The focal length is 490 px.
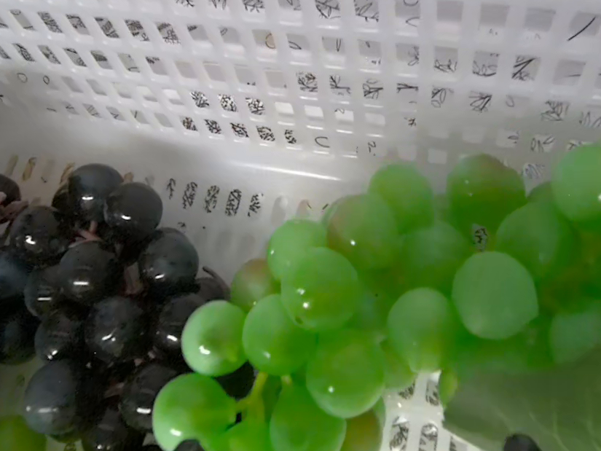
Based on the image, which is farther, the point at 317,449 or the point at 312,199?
the point at 312,199

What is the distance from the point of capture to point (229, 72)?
158mm

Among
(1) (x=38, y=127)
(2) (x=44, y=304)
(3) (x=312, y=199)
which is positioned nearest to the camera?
(2) (x=44, y=304)

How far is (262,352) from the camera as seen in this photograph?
120 mm

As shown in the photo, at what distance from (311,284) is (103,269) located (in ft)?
0.249

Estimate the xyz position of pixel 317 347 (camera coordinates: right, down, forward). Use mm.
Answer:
(5, 26, 119)

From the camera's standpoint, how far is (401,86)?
0.145 meters

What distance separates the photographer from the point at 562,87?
13.1 cm

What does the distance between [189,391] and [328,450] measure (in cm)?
3.7

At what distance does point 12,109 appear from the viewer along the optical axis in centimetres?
21.0

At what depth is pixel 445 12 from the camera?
119 millimetres

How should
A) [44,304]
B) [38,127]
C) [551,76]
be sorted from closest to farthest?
1. [551,76]
2. [44,304]
3. [38,127]

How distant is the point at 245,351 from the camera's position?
12.6cm

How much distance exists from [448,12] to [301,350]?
0.087 m

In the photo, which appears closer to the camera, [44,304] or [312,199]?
[44,304]

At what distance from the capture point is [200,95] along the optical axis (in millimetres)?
173

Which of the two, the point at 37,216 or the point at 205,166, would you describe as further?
the point at 205,166

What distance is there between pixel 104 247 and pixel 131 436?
5.3 cm

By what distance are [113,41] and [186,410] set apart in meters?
0.107

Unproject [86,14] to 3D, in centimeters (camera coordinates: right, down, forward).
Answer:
(-6.4, -6.0, 15.1)

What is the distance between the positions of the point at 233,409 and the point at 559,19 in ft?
0.399

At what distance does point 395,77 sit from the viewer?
0.142m

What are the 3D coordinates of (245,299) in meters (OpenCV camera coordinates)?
(-0.014, 0.018, 0.137)
